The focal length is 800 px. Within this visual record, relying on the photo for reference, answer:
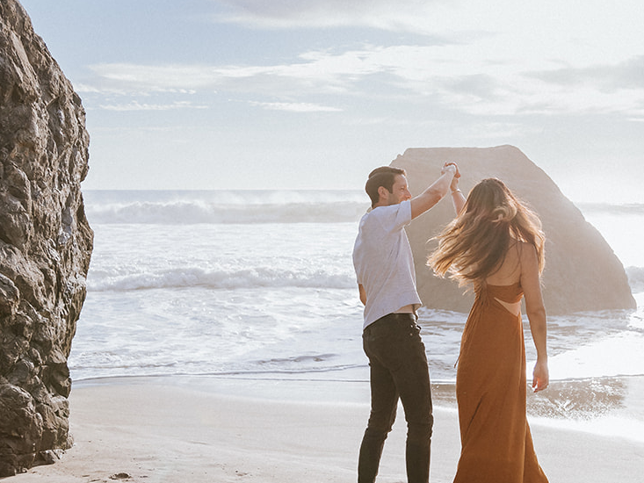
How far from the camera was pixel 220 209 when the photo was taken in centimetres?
4605

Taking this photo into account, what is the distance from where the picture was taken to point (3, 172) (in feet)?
18.9

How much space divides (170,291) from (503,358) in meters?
13.5

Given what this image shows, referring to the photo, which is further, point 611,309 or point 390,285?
point 611,309

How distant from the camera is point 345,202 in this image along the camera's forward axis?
47957mm

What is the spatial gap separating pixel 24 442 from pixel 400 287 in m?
2.83

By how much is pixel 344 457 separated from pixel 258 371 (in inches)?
152

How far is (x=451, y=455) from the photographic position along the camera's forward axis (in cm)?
659

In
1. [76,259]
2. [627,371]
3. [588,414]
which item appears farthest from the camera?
[627,371]

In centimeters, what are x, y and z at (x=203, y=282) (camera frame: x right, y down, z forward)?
(-258, 90, 1828)

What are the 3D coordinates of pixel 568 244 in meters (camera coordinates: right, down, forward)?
(4.34, 0.06, 13.66)

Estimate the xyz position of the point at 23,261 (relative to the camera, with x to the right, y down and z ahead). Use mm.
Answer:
(-2008, 128, 5723)

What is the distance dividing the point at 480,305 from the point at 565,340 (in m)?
7.48

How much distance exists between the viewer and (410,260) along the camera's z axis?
179 inches

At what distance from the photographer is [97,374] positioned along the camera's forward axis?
403 inches

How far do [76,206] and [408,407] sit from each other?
12.1 ft

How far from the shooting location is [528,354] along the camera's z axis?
34.4ft

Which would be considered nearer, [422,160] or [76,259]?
[76,259]

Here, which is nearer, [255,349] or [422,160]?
[255,349]

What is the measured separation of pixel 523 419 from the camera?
4.39 meters

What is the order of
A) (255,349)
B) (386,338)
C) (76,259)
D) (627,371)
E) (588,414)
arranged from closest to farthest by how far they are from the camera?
(386,338) → (76,259) → (588,414) → (627,371) → (255,349)

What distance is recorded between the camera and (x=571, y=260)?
44.4ft

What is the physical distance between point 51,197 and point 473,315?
3485 millimetres
